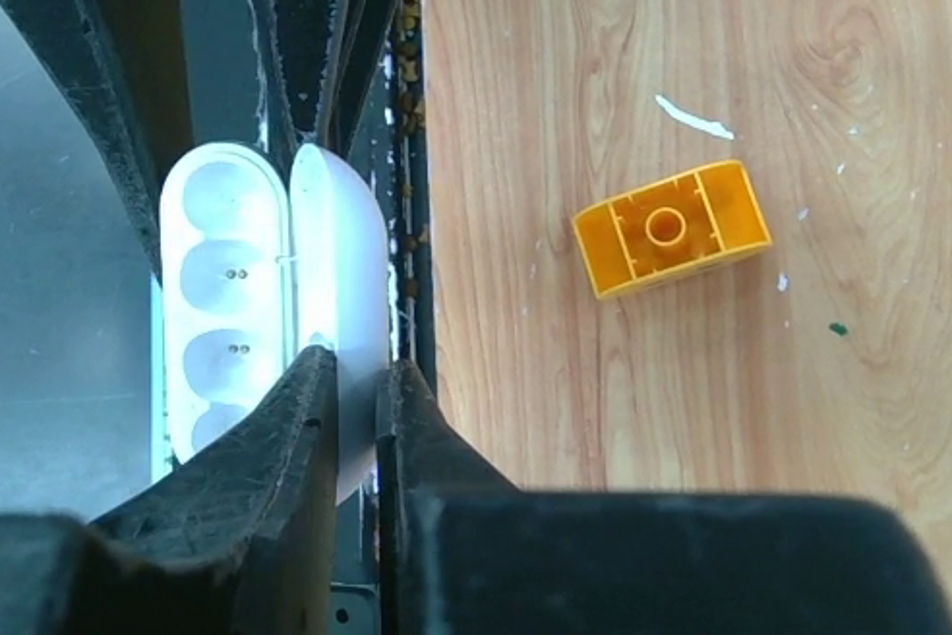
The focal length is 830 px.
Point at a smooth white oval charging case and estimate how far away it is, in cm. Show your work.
Location: (271, 258)
Edge pixels: (163, 322), (387, 322)
Size in pixels = 387 - 163 = 224 px
Physical size ≈ 4.2 cm
Distance from the camera = focal length × physical size / size in pixels = 830 × 4.2 / 224 = 15.6 cm
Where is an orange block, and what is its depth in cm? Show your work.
Location: (676, 227)
Edge pixels: (585, 258), (756, 201)
Size in pixels = √((756 - 585)² + (258 - 201)²) = 180 px
Physical size ≈ 6.2 cm
Distance from the camera = focal length × physical size / size in pixels = 830 × 6.2 / 180 = 28.6 cm
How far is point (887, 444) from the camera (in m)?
0.290
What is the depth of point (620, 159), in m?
0.333
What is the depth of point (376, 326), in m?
0.146
